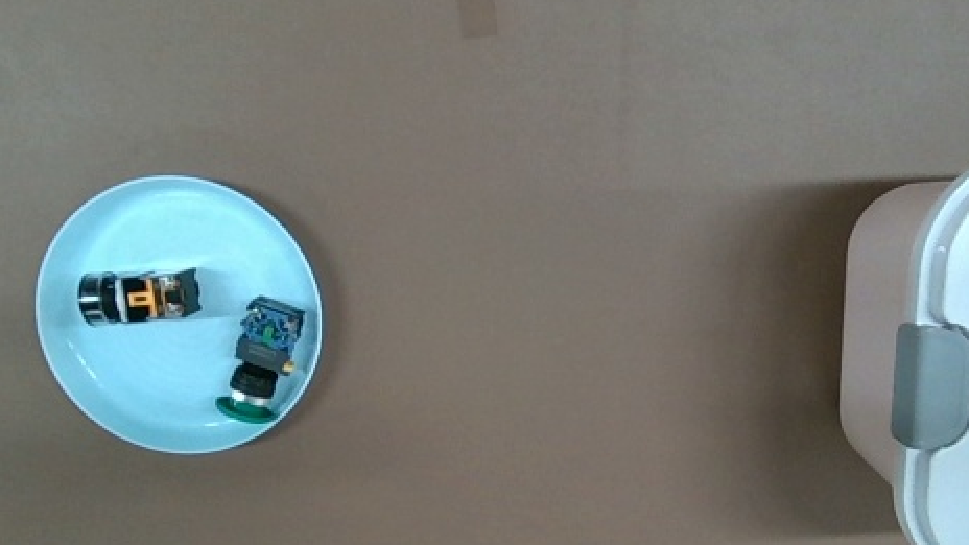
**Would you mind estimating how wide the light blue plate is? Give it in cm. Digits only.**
18.6

